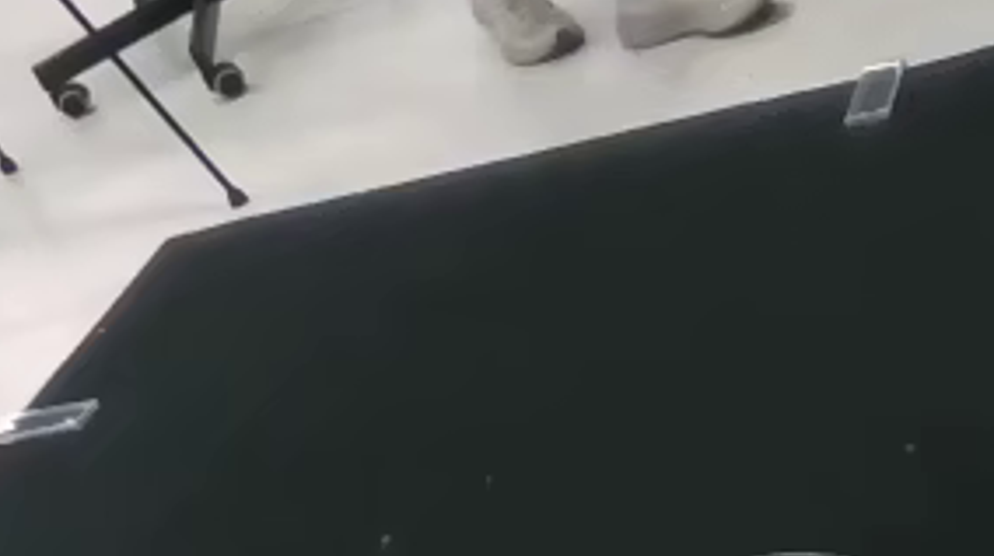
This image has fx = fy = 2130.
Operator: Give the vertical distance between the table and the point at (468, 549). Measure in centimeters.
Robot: It's 0.0 centimetres up.
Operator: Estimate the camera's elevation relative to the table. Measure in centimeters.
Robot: It's 33.5 centimetres up.
